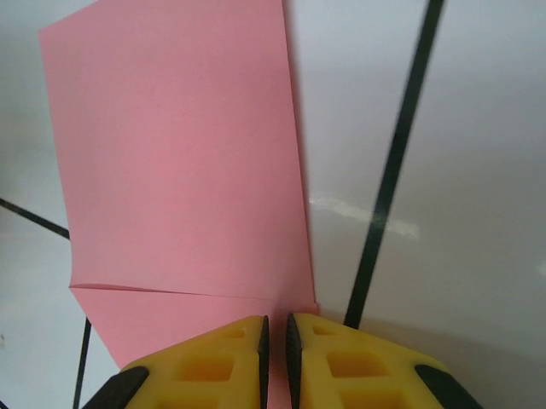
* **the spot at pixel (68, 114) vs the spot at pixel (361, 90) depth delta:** 0.054 m.
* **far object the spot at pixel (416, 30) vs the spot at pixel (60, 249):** The spot at pixel (60, 249).
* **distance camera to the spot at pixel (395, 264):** 0.082 m.
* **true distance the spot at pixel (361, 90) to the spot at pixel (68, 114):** 0.120 m.
